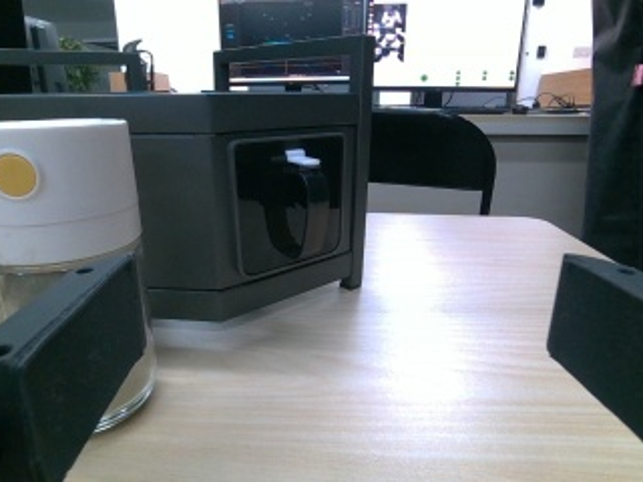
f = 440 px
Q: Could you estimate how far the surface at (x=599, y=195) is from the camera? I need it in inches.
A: 50.9in
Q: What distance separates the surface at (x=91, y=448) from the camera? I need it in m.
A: 0.147m
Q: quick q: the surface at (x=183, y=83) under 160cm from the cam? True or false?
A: false
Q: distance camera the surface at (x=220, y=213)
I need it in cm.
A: 19.8cm
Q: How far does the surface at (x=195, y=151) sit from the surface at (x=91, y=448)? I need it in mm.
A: 121mm
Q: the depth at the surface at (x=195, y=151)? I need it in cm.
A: 18.8cm
